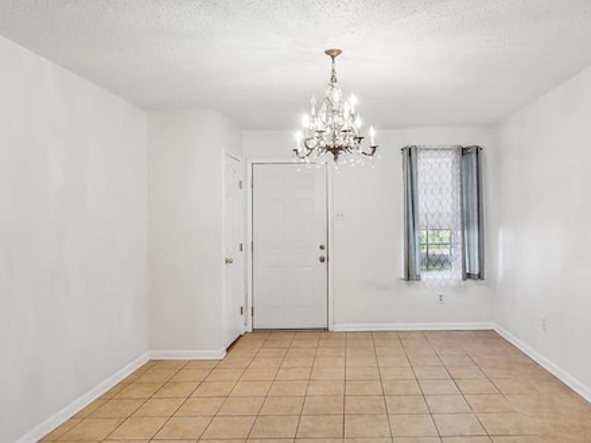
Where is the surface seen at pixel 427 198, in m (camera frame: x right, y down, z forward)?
(1.61, -0.28, 5.23)

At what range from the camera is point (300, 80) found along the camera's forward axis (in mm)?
3508

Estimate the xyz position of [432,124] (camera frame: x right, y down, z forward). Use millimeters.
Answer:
(1623, -1142, 5066)

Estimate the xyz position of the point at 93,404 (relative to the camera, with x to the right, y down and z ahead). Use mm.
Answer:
(-1523, 1402, 3571)

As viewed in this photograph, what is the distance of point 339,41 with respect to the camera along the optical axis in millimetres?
2702

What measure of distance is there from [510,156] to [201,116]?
3.30 meters

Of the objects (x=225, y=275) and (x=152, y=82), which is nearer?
(x=152, y=82)

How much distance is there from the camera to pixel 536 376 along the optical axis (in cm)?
360

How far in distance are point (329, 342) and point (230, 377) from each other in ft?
4.41

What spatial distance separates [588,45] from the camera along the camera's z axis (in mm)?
2649

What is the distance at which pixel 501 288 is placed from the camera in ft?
16.1

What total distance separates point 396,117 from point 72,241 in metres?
3.28

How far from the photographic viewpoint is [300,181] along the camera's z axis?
18.0 ft

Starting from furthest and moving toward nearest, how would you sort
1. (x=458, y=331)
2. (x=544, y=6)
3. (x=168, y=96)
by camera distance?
(x=458, y=331) > (x=168, y=96) > (x=544, y=6)

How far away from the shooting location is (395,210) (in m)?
5.34

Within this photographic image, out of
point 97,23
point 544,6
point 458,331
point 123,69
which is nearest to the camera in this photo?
point 544,6

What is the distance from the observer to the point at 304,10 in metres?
2.33

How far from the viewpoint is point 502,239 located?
488cm

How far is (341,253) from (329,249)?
0.52 ft

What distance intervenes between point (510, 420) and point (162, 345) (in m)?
3.32

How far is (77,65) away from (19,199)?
1041mm

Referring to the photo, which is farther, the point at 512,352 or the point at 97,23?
the point at 512,352

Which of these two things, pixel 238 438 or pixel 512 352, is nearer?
pixel 238 438
